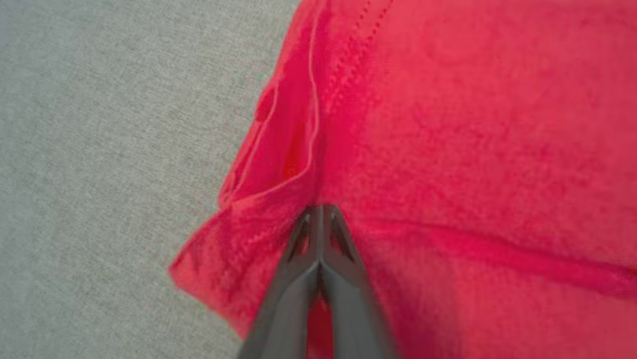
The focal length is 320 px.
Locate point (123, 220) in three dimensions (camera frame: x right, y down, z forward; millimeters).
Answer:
(-92, 20, 146)

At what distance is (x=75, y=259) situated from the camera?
14.8cm

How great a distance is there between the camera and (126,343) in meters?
0.137

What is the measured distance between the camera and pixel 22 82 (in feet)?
0.580

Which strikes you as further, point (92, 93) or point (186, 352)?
point (92, 93)

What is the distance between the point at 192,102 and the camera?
150mm

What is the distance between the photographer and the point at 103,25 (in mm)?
173

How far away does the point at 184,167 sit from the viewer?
14.4 cm

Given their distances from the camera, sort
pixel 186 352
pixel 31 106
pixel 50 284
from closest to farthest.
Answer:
pixel 186 352
pixel 50 284
pixel 31 106

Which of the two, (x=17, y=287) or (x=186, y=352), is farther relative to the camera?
(x=17, y=287)

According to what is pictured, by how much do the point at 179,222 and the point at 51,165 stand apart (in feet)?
0.286

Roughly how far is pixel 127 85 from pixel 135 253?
0.086 metres

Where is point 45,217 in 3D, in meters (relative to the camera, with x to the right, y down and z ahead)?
(-0.142, 0.020, 0.156)

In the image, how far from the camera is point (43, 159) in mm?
163

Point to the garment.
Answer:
(507, 119)

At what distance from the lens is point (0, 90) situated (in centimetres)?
18.0

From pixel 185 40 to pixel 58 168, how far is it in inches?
3.73

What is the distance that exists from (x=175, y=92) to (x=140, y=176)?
0.044 meters
